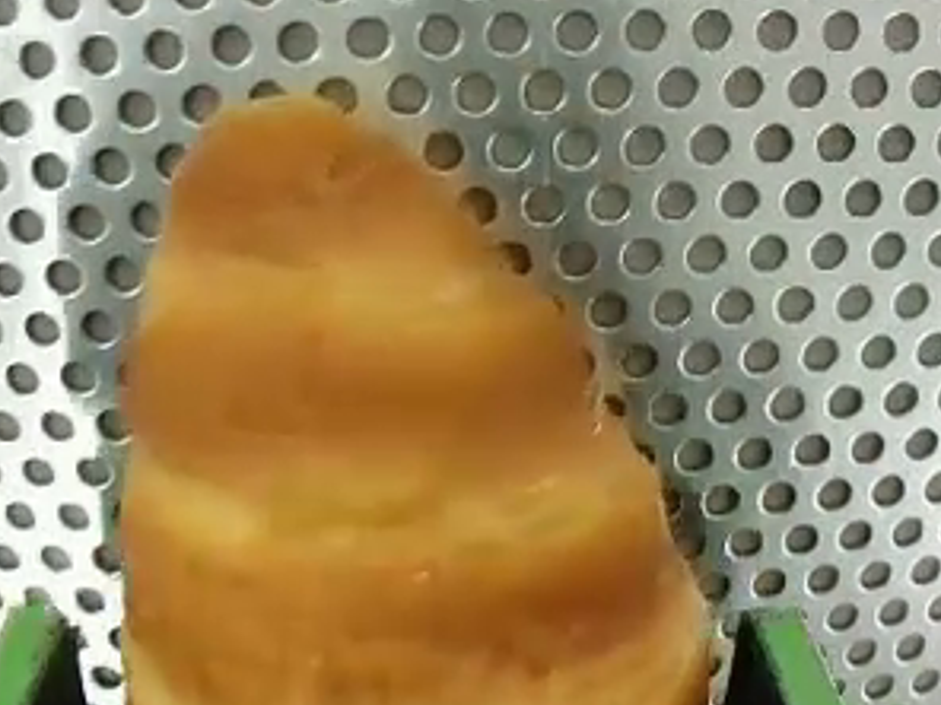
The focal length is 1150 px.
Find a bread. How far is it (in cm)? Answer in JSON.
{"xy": [402, 579], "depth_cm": 10.8}
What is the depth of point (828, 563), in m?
0.15
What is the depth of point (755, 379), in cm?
14.6
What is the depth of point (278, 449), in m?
0.11
